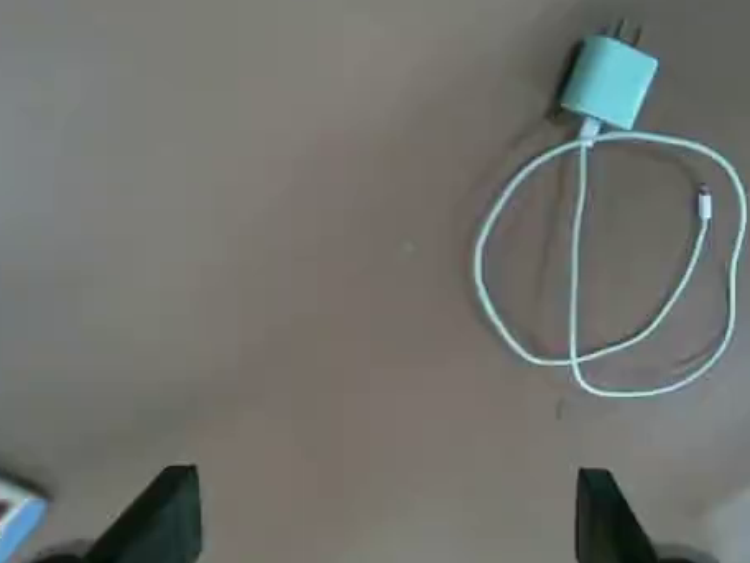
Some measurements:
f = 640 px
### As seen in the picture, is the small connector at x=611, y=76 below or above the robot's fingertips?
Above

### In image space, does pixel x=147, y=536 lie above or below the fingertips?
Below

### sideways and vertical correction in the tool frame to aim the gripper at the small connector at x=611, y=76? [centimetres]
10.9 cm right, then 13.3 cm up

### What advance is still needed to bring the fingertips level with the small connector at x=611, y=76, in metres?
Approx. 0.225 m

